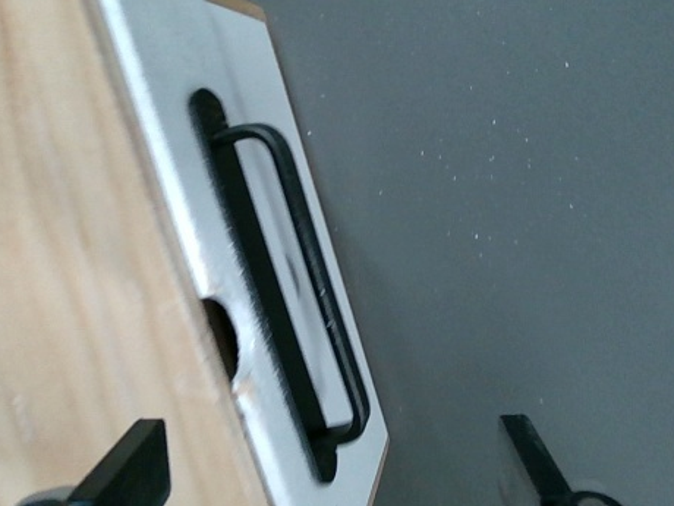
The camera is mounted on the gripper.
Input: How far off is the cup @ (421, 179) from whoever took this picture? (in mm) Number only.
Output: Not in the image
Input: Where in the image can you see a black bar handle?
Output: (317, 266)
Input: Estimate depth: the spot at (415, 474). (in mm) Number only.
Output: 473
